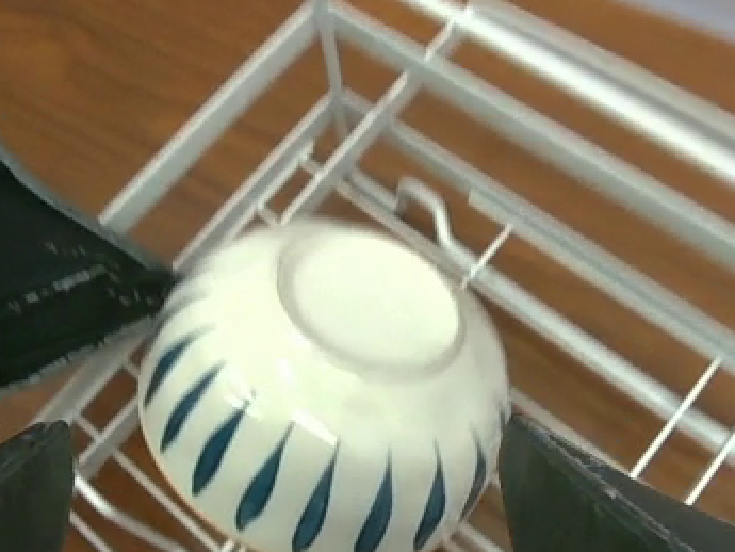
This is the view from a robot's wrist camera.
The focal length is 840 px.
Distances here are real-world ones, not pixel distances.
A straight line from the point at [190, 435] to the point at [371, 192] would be 7.4 in long.
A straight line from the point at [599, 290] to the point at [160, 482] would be 7.7 in long.
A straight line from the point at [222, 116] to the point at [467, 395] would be 4.9 in long.
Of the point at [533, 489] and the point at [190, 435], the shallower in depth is the point at [533, 489].
